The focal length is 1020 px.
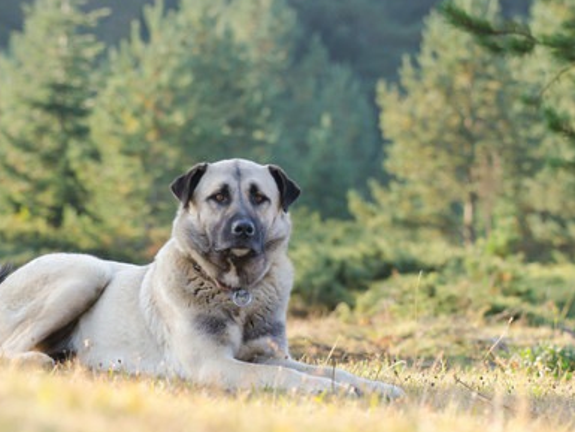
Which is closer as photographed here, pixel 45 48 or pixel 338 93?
pixel 45 48

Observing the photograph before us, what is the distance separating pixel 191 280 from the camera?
21.0 feet

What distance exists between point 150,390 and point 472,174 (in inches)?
1131

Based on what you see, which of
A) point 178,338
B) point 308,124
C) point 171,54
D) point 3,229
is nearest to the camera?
point 178,338

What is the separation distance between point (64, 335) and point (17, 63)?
3189 cm

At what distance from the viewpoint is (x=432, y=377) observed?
7.06 m

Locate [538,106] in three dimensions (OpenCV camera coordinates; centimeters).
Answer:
(263, -114, 1090)

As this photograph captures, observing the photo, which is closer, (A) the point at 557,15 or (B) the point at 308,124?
(A) the point at 557,15

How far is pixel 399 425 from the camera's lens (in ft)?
13.6

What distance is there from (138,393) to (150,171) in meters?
25.2

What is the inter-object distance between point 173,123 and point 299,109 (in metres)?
17.2

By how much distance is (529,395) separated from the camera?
254 inches

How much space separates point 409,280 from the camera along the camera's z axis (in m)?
15.9

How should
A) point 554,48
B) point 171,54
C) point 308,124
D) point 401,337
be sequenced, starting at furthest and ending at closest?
point 308,124, point 171,54, point 401,337, point 554,48

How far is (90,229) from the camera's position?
25.8m

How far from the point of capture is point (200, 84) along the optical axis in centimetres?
3244

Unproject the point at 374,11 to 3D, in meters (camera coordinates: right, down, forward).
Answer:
(4.70, -11.14, 56.11)

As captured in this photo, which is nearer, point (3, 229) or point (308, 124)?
point (3, 229)

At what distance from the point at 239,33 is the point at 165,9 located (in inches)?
582

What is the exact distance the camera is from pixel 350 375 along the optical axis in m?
5.94

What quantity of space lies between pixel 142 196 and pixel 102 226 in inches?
82.0

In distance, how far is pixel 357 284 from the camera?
55.3ft

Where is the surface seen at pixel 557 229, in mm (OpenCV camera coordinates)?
(8023, 402, 30862)
